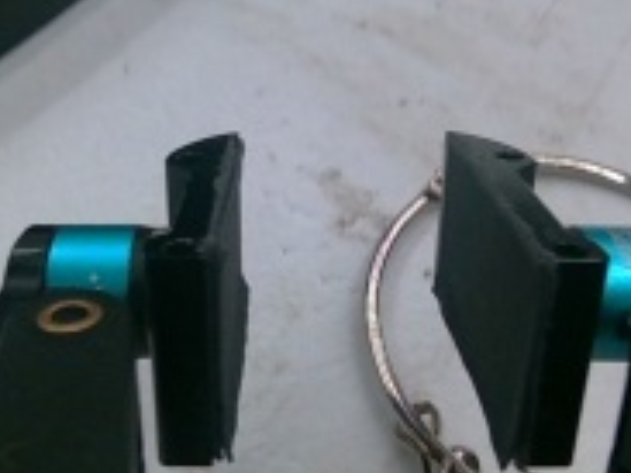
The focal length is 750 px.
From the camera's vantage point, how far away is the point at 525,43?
212 millimetres

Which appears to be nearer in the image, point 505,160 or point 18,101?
point 505,160

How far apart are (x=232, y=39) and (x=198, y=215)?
133 mm

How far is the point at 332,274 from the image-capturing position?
16.5cm

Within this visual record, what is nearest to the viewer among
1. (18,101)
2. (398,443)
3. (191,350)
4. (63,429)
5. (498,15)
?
(63,429)

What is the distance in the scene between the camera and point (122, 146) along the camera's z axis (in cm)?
18.1

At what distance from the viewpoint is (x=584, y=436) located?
144 mm

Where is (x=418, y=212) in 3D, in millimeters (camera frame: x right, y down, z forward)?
(24, -6, 176)

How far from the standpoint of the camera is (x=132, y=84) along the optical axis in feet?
0.635

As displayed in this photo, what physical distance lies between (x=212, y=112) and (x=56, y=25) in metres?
0.056

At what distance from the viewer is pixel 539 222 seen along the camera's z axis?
84 millimetres

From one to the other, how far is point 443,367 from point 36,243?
0.094 meters

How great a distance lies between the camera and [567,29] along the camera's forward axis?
0.216 meters

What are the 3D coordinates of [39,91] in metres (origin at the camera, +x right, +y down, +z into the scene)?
(-0.072, -0.038, 0.190)

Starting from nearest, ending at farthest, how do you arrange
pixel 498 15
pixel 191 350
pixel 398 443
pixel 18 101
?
pixel 191 350 → pixel 398 443 → pixel 18 101 → pixel 498 15

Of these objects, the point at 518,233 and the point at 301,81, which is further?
the point at 301,81

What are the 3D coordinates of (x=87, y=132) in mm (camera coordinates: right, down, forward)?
(-57, -26, 183)

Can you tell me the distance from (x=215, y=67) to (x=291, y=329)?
80mm

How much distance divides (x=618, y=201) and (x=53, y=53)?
0.493 ft

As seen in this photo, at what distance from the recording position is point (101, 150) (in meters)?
0.180

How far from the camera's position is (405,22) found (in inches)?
8.39

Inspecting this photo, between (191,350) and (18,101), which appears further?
(18,101)

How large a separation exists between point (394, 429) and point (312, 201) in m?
0.056
